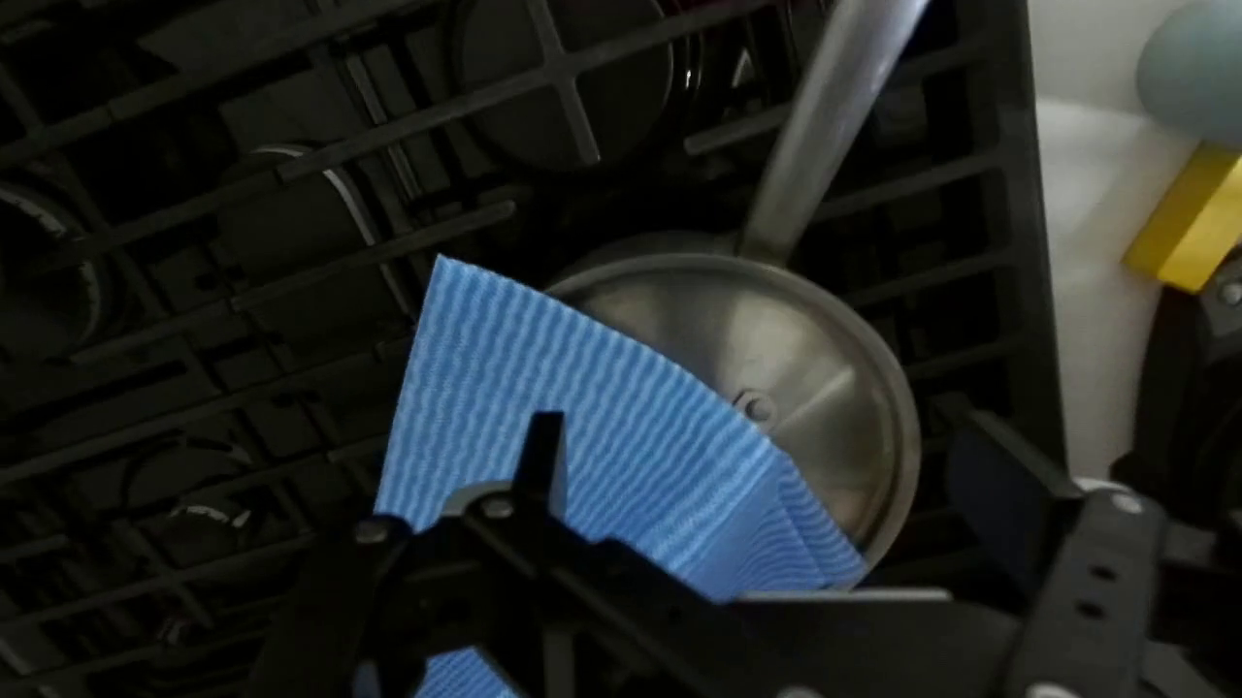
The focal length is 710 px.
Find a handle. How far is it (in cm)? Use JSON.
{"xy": [851, 88], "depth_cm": 23.6}
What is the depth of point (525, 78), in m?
0.32
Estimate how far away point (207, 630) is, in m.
0.48
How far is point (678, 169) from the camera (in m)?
0.36
